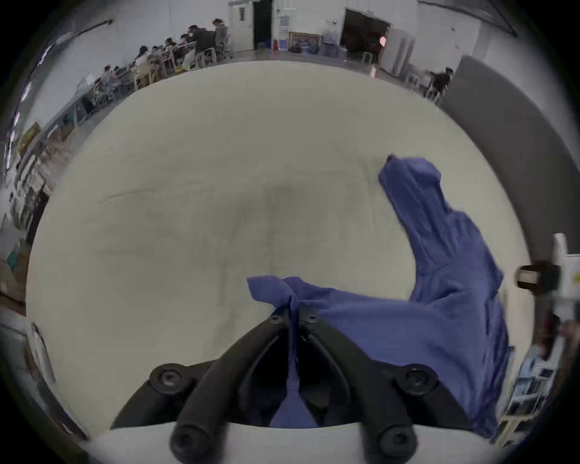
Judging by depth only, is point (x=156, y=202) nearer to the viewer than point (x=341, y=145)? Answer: yes
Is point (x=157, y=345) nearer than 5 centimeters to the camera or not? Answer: no
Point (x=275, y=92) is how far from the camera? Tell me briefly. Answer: From the lens, point (x=275, y=92) is about 33.8 centimeters away.
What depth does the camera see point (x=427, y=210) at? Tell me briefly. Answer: In this image, the depth of point (x=427, y=210) is roughly 21.7 centimeters.
